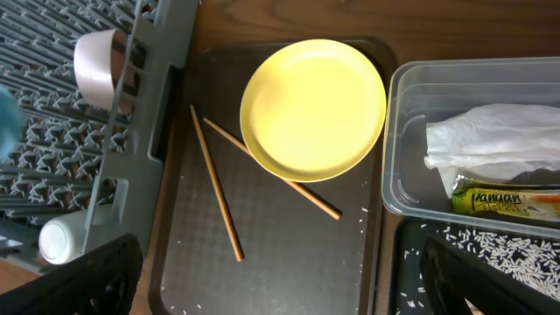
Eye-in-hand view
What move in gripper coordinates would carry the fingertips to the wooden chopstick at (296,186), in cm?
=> Move the gripper 2.2 centimeters right, 11.3 centimeters down and 24.0 centimeters forward.
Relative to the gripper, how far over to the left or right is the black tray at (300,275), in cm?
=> My estimate is 2.7 centimeters right.
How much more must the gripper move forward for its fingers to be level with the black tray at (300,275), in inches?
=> That'd be 7.1 inches.
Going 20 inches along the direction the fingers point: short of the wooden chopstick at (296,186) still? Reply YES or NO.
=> NO.
